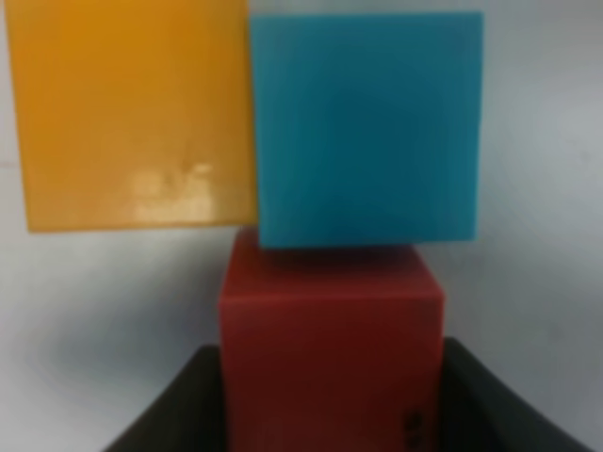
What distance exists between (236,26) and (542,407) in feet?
0.26

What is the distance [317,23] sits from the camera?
97 millimetres

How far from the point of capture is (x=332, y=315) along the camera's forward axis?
10.5cm

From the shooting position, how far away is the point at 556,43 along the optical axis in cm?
13.6

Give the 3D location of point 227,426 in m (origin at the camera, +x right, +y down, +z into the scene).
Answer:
(-0.015, 0.039, 0.112)

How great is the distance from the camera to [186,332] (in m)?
0.14

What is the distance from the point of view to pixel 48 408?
0.14 meters

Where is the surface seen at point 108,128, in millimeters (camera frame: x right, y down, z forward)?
(-33, -17, 99)

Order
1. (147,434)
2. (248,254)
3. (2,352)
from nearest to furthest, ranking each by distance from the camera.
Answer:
(147,434), (248,254), (2,352)

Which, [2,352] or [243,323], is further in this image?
[2,352]

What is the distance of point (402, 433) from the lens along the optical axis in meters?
0.11

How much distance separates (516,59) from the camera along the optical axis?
136 mm

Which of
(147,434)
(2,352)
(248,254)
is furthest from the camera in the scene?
(2,352)

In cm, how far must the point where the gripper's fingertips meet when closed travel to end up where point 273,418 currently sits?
1.5

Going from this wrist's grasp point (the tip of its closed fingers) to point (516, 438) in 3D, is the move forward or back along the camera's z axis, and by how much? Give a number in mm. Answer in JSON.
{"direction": "back", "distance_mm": 28}

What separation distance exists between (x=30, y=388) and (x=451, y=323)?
106mm

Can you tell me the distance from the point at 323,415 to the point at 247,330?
0.90 inches

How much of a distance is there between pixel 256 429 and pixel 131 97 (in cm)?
6.5

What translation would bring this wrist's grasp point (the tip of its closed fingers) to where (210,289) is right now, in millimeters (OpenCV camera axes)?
(-25, -14, 22)

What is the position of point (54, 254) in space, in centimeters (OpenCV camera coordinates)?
(-6.0, 0.7, 14.0)

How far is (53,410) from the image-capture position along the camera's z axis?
145 millimetres

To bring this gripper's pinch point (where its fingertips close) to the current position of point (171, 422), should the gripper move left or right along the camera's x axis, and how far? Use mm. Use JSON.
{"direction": "left", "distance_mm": 25}

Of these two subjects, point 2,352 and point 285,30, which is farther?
point 2,352

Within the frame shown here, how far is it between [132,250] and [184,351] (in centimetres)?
2.8

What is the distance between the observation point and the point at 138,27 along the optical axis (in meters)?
0.10

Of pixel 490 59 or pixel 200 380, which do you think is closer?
pixel 200 380

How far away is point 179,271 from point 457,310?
7.0 cm
